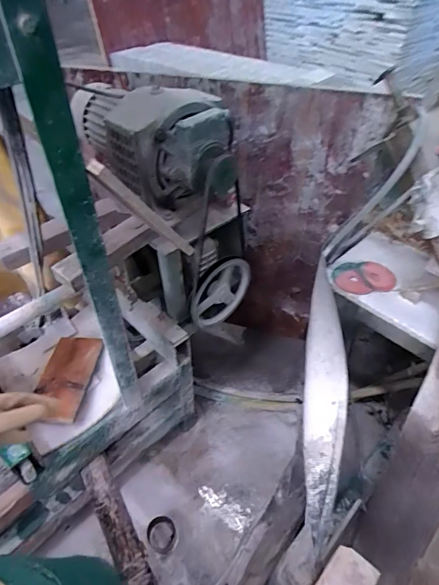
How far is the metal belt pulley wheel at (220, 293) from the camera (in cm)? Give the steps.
Opposite edges: (234, 257), (201, 328)
Physical span ≈ 20.6 cm
Span in the image = √((234 - 201)² + (328 - 257)²) = 78 px
Focal length ≈ 380 px
Depth = focal length · physical span / span in the image = 380 · 20.6 / 78 = 100.4 cm
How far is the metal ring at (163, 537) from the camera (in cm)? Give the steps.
Opposite edges: (161, 515), (161, 555)
Physical span ≈ 11.5 cm
Span in the image = 555 - 515 = 40 px
Depth = focal length · physical span / span in the image = 380 · 11.5 / 40 = 109.2 cm
